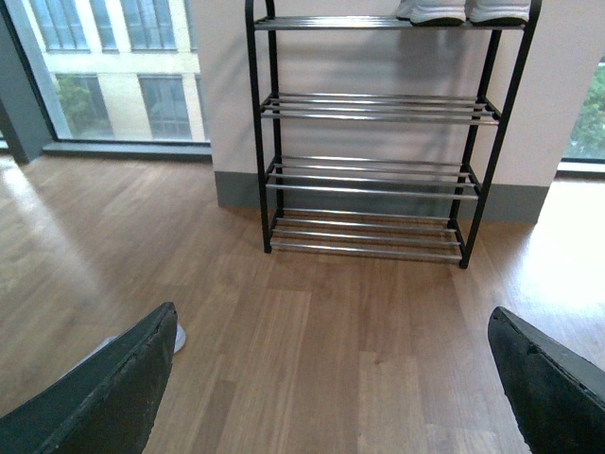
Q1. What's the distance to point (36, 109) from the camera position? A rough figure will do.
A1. about 58 in

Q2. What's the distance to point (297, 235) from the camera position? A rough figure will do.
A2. about 41 in

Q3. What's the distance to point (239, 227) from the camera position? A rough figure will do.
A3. about 42 in

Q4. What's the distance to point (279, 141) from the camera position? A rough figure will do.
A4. about 42 in

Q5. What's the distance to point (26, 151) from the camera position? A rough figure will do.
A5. about 58 in

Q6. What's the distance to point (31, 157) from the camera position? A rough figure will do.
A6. about 59 in

